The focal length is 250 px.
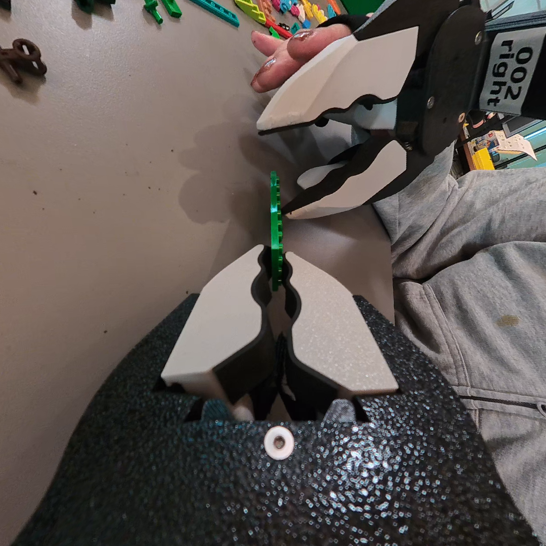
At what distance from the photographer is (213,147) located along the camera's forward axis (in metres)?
0.149

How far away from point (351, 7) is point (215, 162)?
19.81 inches

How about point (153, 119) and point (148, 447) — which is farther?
point (153, 119)

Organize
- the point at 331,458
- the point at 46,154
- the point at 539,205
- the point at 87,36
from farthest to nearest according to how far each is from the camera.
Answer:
the point at 539,205, the point at 87,36, the point at 46,154, the point at 331,458

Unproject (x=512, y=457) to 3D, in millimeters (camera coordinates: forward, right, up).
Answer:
(179, 177, -137)

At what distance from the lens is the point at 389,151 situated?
5.93 inches

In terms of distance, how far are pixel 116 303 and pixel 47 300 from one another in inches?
0.78

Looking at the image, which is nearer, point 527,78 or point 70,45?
point 70,45

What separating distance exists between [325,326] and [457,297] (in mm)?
249

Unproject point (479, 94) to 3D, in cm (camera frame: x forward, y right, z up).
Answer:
(15.9, 13.5, 11.7)

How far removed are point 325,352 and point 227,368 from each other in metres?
0.028

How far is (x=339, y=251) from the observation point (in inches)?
8.60

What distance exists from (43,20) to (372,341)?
0.592 ft

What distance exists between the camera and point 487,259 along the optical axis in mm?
262

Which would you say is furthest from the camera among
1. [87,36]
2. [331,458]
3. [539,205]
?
[539,205]

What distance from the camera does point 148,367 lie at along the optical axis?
2.67 inches

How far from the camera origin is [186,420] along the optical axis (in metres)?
0.057

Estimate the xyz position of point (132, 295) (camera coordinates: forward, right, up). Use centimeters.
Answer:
(10.1, -5.7, -0.9)

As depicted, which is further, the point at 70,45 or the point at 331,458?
the point at 70,45

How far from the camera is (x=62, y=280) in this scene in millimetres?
87

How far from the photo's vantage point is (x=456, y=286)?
0.262 m

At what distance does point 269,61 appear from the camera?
0.453 feet

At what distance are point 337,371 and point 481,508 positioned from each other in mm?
34
